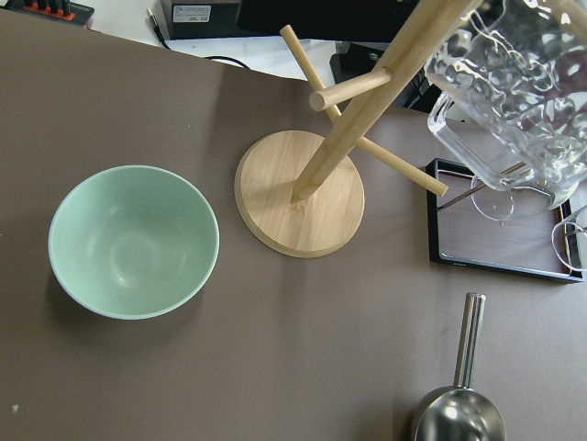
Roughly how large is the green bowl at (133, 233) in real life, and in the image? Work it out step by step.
True size ~ 13.2 cm
Opposite edges: (49, 242), (218, 242)
Size in the image = 218 - 49 = 169 px
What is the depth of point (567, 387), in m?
0.494
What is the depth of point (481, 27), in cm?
22.1
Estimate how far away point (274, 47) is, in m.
0.666
